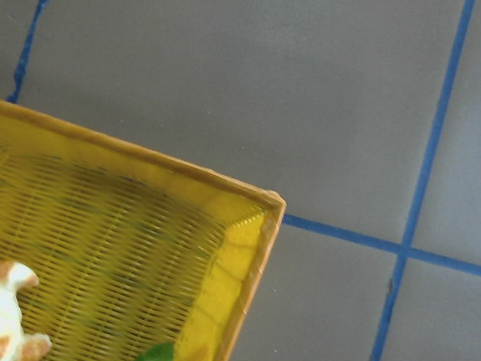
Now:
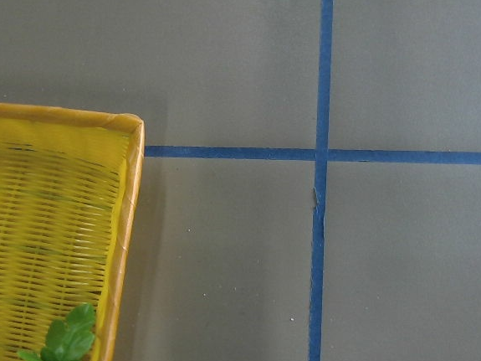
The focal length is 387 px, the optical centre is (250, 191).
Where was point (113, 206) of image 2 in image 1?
[211, 255]
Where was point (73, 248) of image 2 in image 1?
[162, 285]
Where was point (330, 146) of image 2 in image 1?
[413, 245]
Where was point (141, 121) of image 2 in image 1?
[284, 203]
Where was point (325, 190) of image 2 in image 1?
[400, 282]
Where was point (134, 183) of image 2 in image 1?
[265, 254]
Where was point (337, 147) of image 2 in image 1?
[419, 247]
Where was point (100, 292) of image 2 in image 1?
[179, 331]
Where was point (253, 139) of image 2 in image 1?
[349, 222]
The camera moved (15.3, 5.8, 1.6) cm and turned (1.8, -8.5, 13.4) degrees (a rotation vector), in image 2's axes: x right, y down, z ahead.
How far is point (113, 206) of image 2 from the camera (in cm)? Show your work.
In image 1: (211, 255)
Lens distortion: small
Without the rotation = (211, 255) rotated by (-1.8, 8.5, -13.4) degrees = (285, 268)
Parallax in x = 285 - 113 = 172 px
Pixels from centre = 285 - 250 = 35 px
Depth = (focal length * move right - pixels from centre * move ahead) / parallax = (387 * 15.3 - 35 * 1.6) / 172 = (5921.1 - 56) / 172 = 5865.1 / 172 = 34.1 cm
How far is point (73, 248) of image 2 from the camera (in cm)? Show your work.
In image 1: (162, 285)
Lens distortion: small
Without the rotation = (162, 285) rotated by (-1.8, 8.5, -13.4) degrees = (245, 307)
Parallax in x = 245 - 73 = 172 px
Pixels from centre = 245 - 250 = -5 px
Depth = (focal length * move right - pixels from centre * move ahead) / parallax = (387 * 15.3 - (-5) * 1.6) / 172 = (5921.1 - (-8)) / 172 = 5929.1 / 172 = 34.5 cm
